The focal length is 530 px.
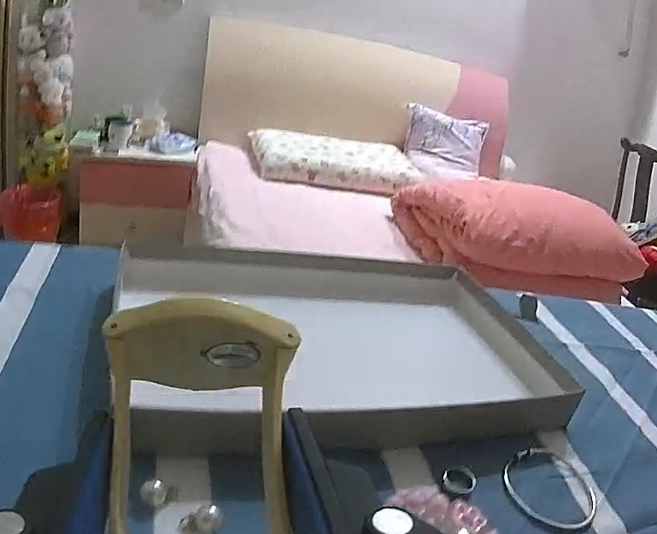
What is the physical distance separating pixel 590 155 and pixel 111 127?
2.571 metres

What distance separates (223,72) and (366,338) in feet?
6.264

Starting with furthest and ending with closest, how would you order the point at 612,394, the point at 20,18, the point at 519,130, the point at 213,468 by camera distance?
1. the point at 519,130
2. the point at 20,18
3. the point at 612,394
4. the point at 213,468

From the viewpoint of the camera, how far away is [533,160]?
8.799 ft

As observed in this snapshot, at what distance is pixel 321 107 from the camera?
7.261 feet

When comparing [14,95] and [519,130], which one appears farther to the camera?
[519,130]

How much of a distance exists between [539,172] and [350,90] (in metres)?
1.208

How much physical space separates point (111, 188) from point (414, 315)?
1.683 meters

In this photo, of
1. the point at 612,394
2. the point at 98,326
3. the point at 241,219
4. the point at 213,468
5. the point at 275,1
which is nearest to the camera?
the point at 213,468

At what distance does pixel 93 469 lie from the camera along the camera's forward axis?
82 mm

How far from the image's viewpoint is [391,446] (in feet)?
0.982

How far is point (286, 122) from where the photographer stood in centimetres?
220.0

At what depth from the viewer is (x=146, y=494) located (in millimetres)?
219

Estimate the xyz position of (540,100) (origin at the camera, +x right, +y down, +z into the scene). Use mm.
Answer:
(1173, -876, 2561)

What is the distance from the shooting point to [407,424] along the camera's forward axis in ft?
0.958

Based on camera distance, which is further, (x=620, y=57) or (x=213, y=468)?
(x=620, y=57)

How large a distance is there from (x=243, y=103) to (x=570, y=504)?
2.079 m

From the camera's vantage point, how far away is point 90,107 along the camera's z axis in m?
2.008

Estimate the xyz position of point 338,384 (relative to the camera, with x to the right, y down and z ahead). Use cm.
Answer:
(0.8, 7.9, 35.1)

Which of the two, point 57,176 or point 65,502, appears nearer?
point 65,502

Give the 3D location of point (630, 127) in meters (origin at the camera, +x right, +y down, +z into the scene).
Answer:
(1.920, -0.853, 2.789)

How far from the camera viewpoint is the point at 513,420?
1.072 feet

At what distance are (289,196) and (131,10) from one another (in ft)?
3.545
